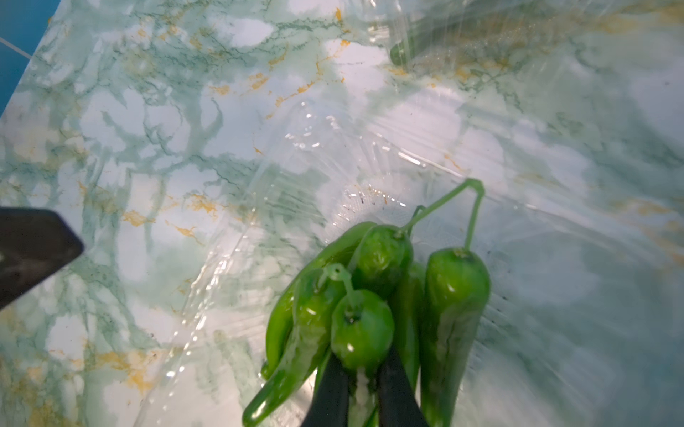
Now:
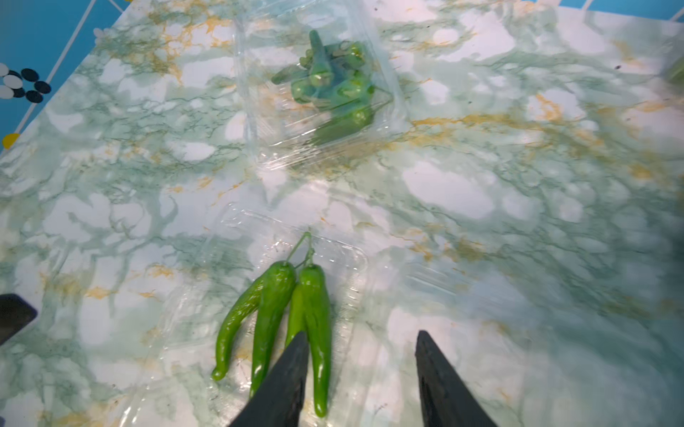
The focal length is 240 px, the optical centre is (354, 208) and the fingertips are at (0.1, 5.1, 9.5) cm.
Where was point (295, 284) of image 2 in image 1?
[405, 272]
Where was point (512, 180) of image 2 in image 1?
out of view
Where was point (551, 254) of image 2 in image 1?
out of view
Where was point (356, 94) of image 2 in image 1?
out of view
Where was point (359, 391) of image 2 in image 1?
out of view
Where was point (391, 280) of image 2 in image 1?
[582, 294]
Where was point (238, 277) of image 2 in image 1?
[301, 232]
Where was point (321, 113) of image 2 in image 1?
out of view
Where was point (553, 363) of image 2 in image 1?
out of view
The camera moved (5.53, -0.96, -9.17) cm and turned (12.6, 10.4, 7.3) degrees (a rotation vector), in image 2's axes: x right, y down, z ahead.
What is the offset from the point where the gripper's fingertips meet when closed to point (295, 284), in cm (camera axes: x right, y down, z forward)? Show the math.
Same point in image 1: (405, 272)
Lens distortion: small
Without the rotation = (405, 272) rotated by (-12.6, -10.4, -7.3) degrees = (375, 326)
Disparity in x = 375 - 295 = 80 px
Pixels from centre = 375 - 354 = 21 px
Depth = (focal length * move right - pixels from centre * move ahead) / disparity = (240 * 5.53 - 21 * (-9.17)) / 80 = (1327.2 - (-192.57)) / 80 = 1519.77 / 80 = 19.0 cm
Right of the camera ~ -4.7 cm
Down from the camera ~ 5.6 cm
Offset = (right, down, depth) - fingertips = (-4.7, 5.6, 19.0) - (0.1, 5.1, 9.5) = (-4.8, 0.5, 9.5) cm
Between the fingers? no
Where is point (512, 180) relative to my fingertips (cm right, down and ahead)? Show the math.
Same point in image 1: out of view, so can't triangulate
Depth ~ 22.3 cm
Right of the camera ~ 14.6 cm
Down from the camera ~ -2.4 cm
Offset = (right, down, depth) - fingertips = (14.6, -2.4, 22.3) - (0.1, 5.1, 9.5) = (14.5, -7.5, 12.8) cm
Between the fingers? no
